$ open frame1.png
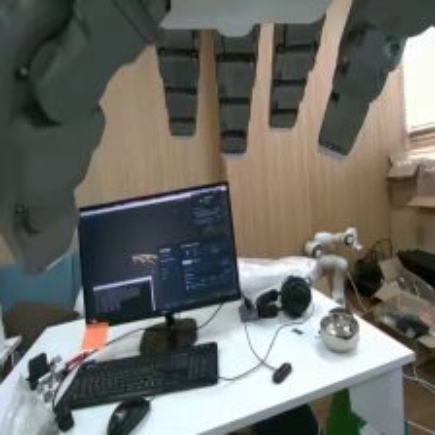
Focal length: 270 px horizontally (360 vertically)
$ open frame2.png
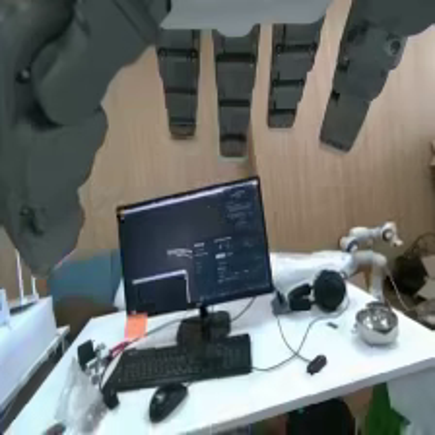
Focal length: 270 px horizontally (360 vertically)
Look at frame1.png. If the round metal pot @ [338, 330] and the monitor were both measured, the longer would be the monitor.
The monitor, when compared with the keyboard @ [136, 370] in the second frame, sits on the right.
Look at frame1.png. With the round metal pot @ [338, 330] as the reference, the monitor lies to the left in the picture.
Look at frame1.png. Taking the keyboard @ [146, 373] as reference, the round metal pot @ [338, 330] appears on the right side in the photo.
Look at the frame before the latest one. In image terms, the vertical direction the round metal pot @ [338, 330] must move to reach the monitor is up.
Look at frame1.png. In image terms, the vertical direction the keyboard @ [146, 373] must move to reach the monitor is up.
